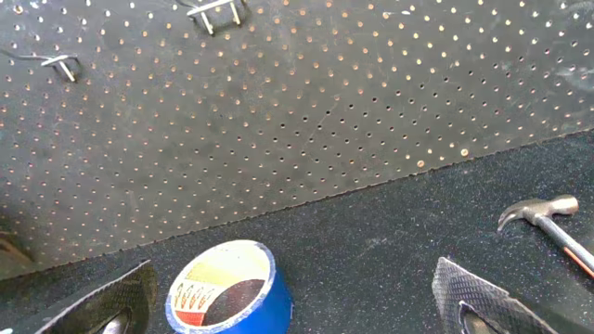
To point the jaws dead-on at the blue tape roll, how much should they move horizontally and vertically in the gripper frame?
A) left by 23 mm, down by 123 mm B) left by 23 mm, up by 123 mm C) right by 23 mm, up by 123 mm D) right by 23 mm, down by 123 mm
A) left by 23 mm, down by 123 mm

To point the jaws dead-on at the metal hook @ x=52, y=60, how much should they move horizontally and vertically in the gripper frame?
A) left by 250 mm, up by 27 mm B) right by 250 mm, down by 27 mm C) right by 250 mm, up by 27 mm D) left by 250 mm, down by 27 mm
A) left by 250 mm, up by 27 mm

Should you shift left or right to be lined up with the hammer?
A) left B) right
B) right

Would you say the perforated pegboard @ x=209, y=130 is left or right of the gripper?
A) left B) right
A) left

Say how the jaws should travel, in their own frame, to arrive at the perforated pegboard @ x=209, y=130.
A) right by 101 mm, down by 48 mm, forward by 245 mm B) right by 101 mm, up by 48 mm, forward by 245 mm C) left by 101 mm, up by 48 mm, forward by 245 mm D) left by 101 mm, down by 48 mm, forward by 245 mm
D) left by 101 mm, down by 48 mm, forward by 245 mm

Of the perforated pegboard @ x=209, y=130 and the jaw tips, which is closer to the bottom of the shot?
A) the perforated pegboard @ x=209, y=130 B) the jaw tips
B) the jaw tips

